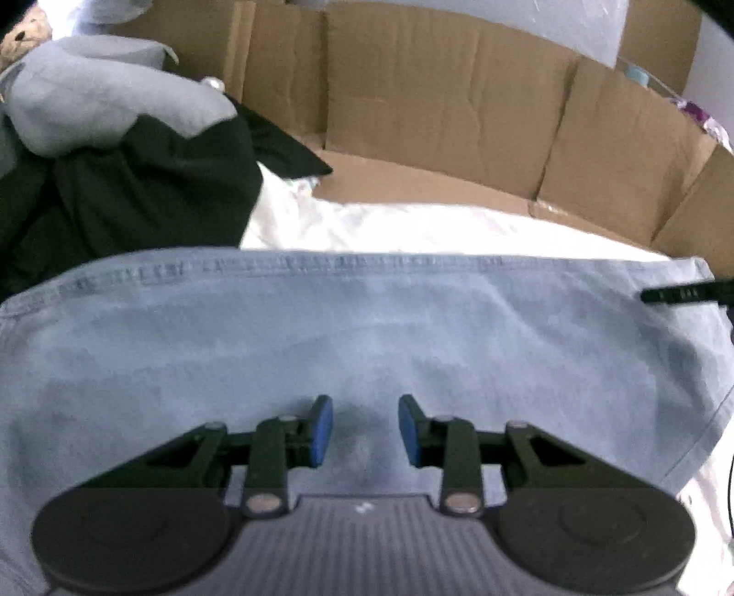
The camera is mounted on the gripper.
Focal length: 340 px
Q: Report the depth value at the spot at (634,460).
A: 15 cm
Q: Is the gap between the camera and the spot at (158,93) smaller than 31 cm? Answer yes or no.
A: yes
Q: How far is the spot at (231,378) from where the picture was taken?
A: 15 cm
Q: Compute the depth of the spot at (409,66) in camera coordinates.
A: 37 cm
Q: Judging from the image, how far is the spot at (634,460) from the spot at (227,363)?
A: 24 cm
